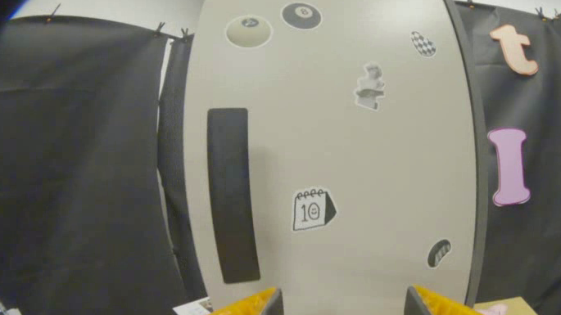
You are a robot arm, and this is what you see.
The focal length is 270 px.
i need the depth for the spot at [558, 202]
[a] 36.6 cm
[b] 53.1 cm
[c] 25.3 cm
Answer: [b] 53.1 cm
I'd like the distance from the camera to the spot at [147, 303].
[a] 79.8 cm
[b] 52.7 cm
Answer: [a] 79.8 cm
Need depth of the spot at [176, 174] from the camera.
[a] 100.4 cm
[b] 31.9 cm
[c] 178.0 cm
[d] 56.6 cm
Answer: [a] 100.4 cm
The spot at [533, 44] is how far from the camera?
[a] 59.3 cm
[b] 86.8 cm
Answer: [a] 59.3 cm
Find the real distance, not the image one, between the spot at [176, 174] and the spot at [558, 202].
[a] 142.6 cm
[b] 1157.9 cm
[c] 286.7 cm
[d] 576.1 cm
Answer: [a] 142.6 cm
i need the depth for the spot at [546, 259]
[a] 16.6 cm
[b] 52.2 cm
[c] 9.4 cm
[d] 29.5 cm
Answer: [b] 52.2 cm
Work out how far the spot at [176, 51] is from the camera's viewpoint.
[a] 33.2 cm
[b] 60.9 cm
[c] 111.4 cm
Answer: [c] 111.4 cm
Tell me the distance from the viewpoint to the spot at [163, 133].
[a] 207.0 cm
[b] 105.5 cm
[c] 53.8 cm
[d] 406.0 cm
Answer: [b] 105.5 cm
